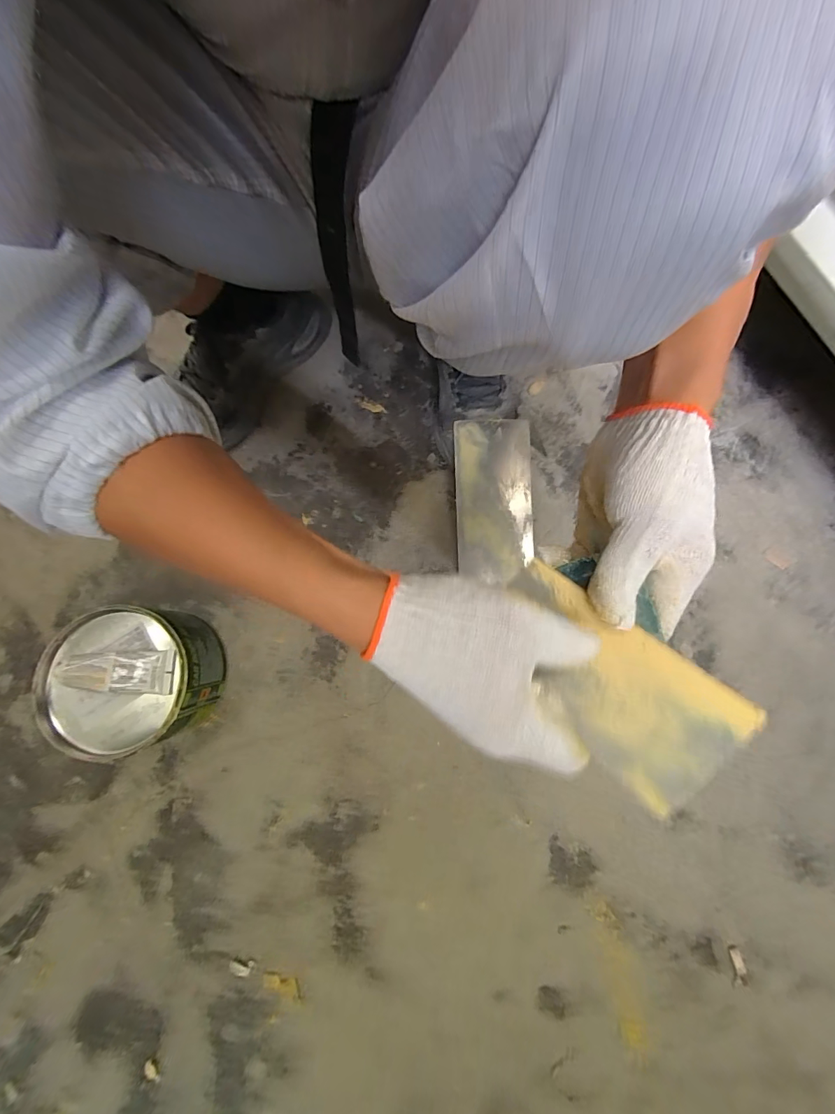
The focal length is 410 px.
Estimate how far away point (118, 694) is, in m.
0.404
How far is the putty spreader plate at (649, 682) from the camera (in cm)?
22.3
